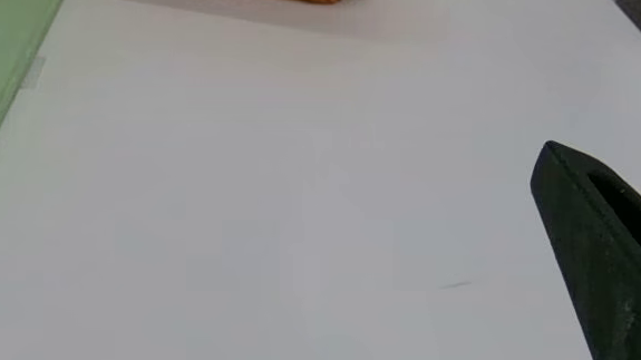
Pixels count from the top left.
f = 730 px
Give me the depth of point <253, 66>. Answer in inches.
15.7 in
how far away is point <248, 169> from the camera in this shot
Answer in inches.
12.8 in
Find the real distance, not the image one, between point <60, 183> and point <253, 66>. Answer in inches.
5.8 in
